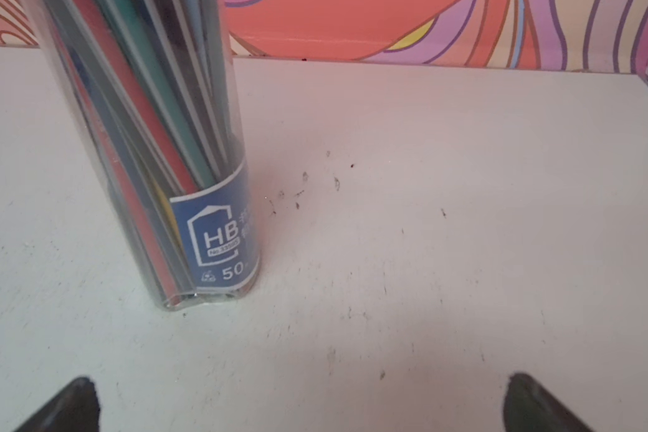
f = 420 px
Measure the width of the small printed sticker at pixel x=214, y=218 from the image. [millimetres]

Somewhere near 35 mm.

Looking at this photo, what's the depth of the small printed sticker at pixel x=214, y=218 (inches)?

Around 7.7 in.

